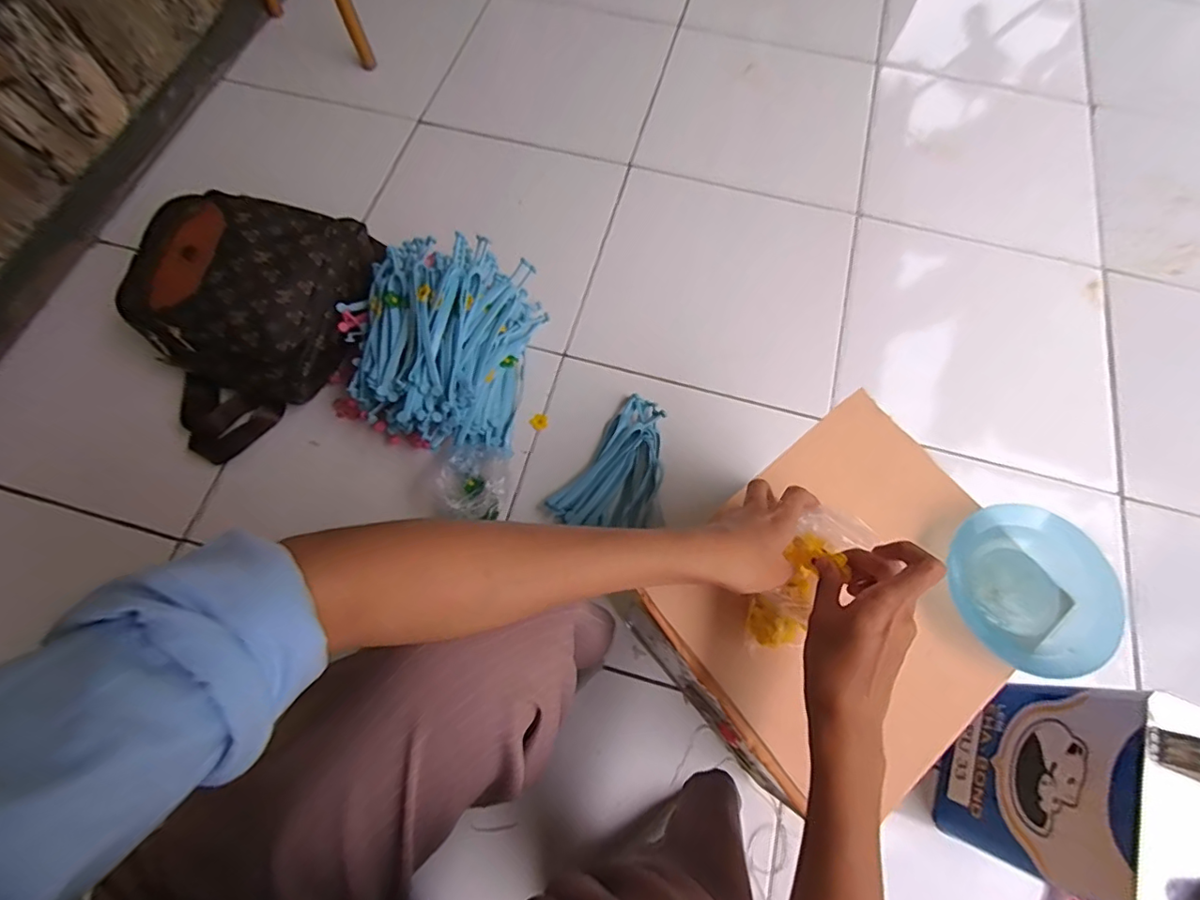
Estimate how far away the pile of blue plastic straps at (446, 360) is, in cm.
69.6
